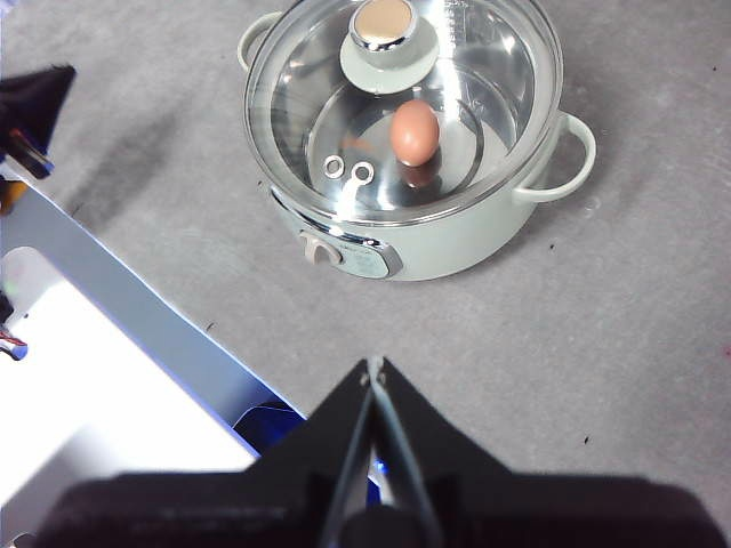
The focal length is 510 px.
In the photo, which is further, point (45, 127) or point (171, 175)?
point (171, 175)

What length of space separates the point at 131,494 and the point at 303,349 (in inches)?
16.77

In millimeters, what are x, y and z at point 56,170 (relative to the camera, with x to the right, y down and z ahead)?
(-366, -117, 596)

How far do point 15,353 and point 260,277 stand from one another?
0.252 metres

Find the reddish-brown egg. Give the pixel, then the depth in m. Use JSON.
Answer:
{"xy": [414, 130], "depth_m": 0.379}

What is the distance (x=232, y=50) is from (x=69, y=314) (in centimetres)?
34.9

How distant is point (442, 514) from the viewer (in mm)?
66

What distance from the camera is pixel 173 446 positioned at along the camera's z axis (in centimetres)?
45.5

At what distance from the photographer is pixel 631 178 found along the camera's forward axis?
18.69 inches

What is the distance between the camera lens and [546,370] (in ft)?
1.417

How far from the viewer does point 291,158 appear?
421mm

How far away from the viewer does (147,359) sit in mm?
487

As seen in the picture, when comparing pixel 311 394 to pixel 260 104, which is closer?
pixel 260 104

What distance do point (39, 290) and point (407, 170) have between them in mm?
404

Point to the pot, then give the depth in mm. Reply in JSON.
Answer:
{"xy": [457, 244], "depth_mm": 392}

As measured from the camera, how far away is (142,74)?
62.5 cm

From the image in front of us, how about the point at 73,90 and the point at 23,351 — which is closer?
the point at 23,351

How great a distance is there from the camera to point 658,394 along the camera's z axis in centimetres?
41.1

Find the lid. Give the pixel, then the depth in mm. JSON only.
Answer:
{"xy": [332, 103], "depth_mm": 499}

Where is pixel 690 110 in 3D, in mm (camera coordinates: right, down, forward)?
(297, -153, 486)
